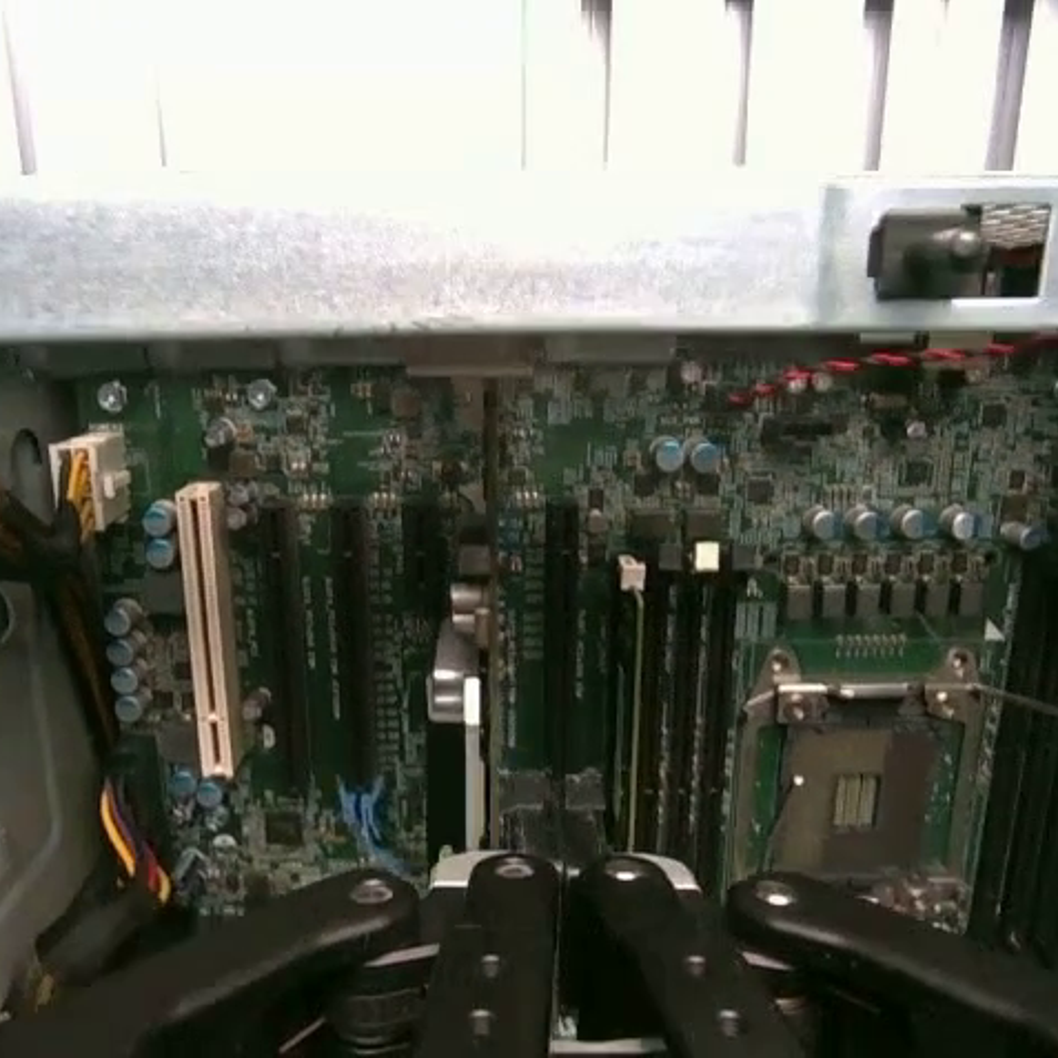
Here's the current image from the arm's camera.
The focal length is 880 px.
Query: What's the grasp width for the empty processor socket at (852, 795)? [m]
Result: 0.047 m
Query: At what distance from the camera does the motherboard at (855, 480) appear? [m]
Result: 0.254 m
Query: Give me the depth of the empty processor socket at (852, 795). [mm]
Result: 278 mm
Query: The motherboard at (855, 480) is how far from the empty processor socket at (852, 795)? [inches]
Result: 4.0 in
